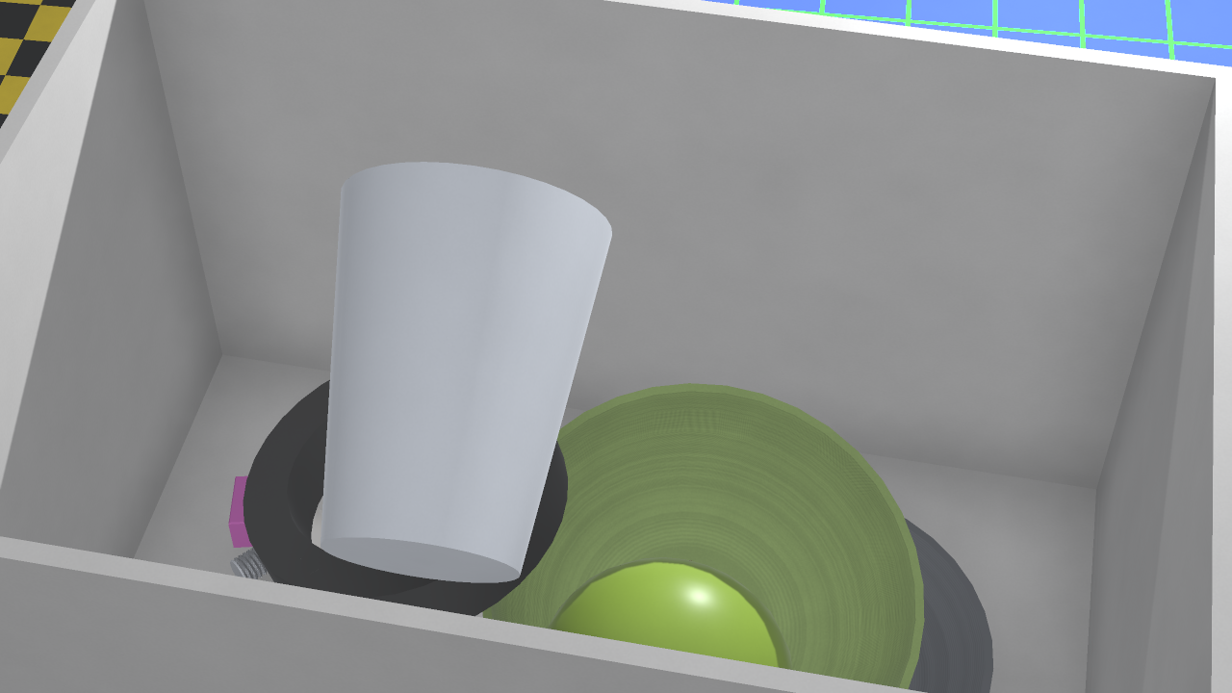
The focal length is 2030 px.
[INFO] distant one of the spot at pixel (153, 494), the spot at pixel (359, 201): the spot at pixel (153, 494)
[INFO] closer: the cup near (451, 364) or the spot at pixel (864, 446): the cup near (451, 364)
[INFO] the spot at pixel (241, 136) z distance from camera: 761 mm
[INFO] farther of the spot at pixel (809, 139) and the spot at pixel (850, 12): the spot at pixel (850, 12)
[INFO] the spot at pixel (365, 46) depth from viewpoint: 715 mm
